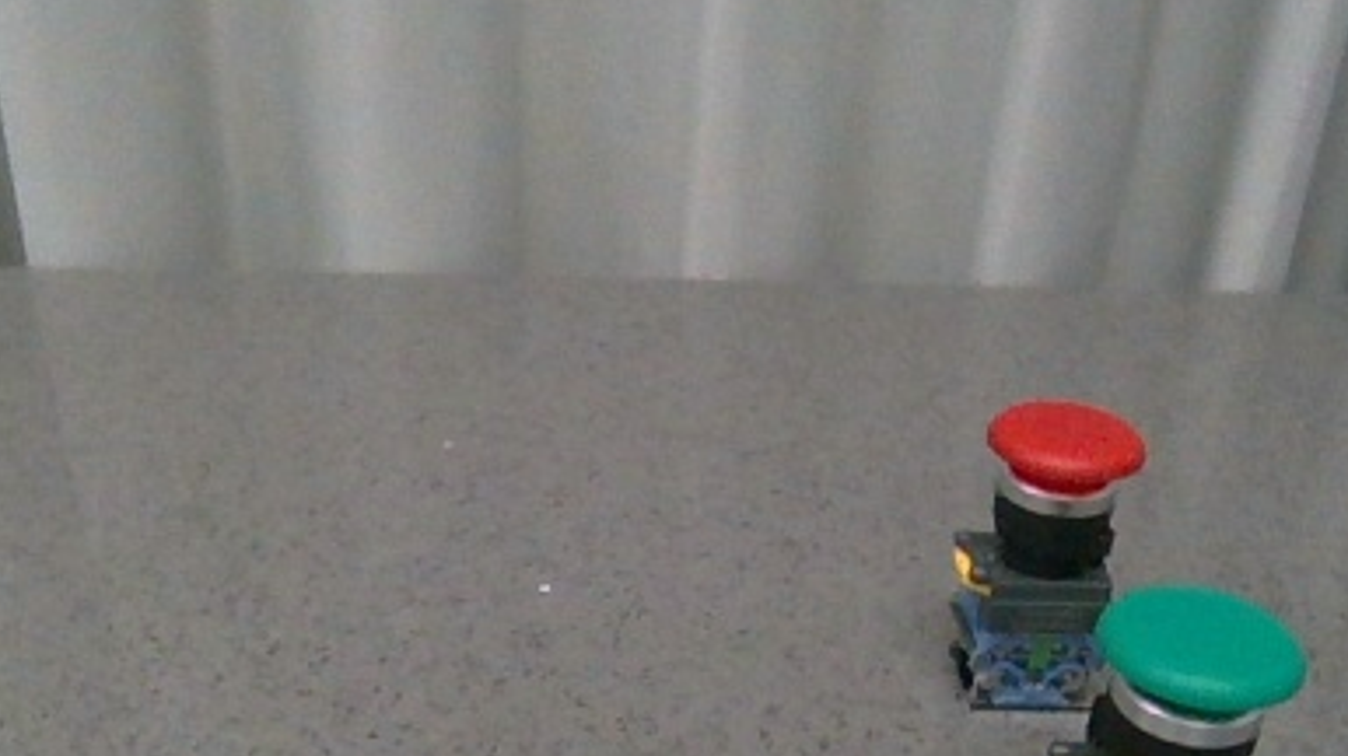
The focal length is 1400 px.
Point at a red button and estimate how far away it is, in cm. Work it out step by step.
Pixel: (1059, 446)
Edge pixels: (996, 448), (1146, 448)
Size in pixels = 1146 - 996 = 150 px
Real size: about 3.6 cm
Depth = focal length * real size / size in pixels = 1400 * 3.6 / 150 = 33.6 cm
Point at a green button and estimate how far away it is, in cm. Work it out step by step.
Pixel: (1199, 649)
Edge pixels: (1104, 651), (1304, 651)
Size in pixels = 1304 - 1104 = 200 px
Real size: about 3.5 cm
Depth = focal length * real size / size in pixels = 1400 * 3.5 / 200 = 24.5 cm
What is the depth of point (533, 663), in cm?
38.6
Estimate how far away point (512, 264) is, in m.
0.685
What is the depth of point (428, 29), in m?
0.620
